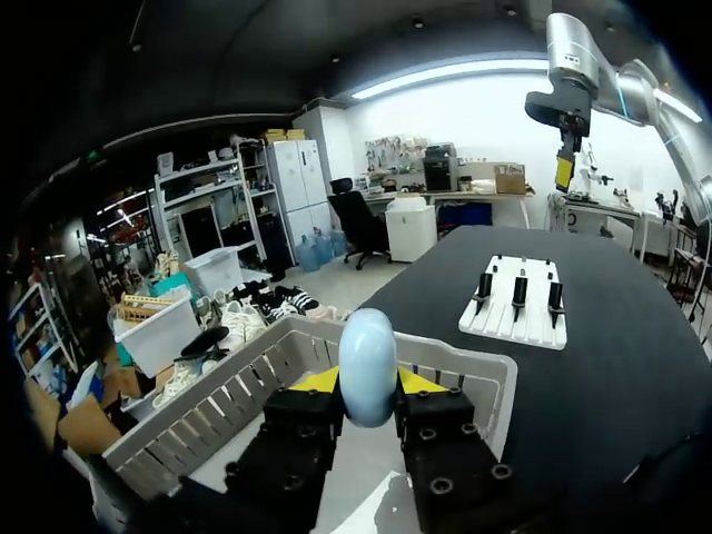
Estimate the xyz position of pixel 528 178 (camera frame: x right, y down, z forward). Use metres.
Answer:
(2.030, -1.320, 2.340)

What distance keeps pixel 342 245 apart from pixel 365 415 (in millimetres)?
3349

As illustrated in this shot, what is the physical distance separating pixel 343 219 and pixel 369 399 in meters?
2.698

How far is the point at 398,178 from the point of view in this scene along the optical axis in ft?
11.377

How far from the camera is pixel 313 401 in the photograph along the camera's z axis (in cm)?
7.6

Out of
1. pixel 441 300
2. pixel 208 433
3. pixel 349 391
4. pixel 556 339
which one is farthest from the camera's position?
pixel 441 300

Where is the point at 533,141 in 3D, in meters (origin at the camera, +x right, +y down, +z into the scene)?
(2.063, -1.774, 2.086)

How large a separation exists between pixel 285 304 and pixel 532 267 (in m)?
0.808

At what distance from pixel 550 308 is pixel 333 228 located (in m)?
3.586

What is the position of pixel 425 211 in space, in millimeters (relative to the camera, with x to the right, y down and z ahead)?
(563, -724, 2375)

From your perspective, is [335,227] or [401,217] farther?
[335,227]

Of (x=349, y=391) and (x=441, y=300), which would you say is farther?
(x=441, y=300)

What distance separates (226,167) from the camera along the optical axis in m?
2.469

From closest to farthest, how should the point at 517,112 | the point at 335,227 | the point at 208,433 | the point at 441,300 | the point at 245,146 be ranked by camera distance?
the point at 208,433, the point at 441,300, the point at 517,112, the point at 245,146, the point at 335,227

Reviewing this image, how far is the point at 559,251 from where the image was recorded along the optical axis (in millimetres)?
495

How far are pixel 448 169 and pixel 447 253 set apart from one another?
2438 millimetres

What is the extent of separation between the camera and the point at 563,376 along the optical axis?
0.182 metres

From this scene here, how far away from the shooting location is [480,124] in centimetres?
241.5

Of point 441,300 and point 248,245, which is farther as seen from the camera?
point 248,245

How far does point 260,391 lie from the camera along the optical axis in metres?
0.221

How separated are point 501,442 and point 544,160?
131.46 inches

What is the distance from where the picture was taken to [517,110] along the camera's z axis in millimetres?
2014

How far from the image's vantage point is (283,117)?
3.299 m
